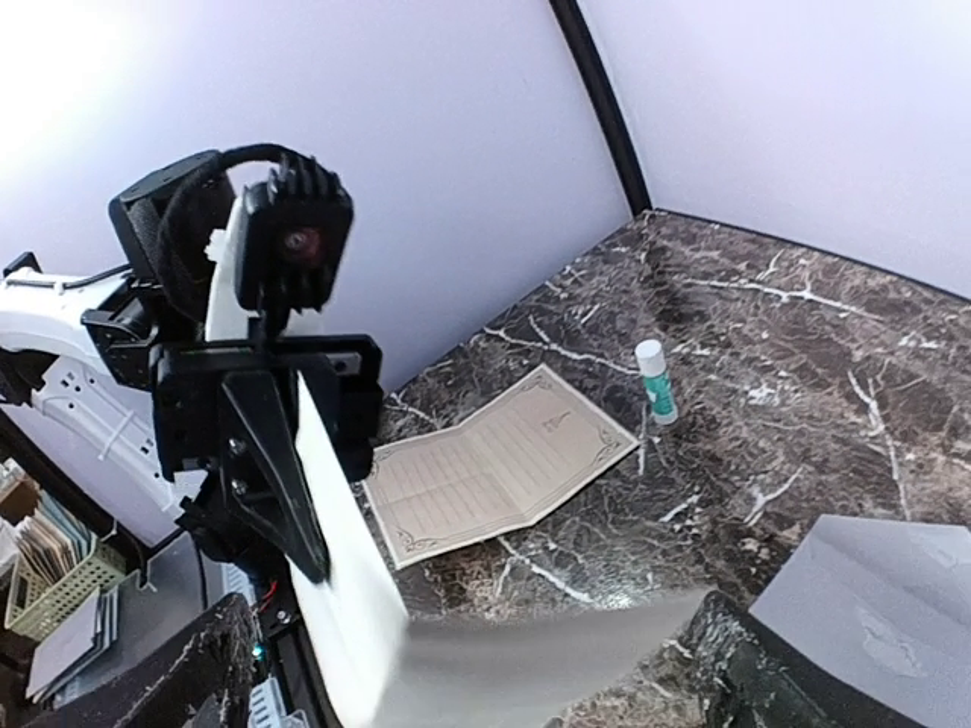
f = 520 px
distance from camera to the sheet seen at 449,489?
Answer:
51.3 cm
Are my fingertips within 91 cm of the small glue stick seen at 648,352? True or false?
Answer:
True
lateral offset of the sheet seen at 449,489 from the gripper fingers?
Answer:
Left: 2.3 cm
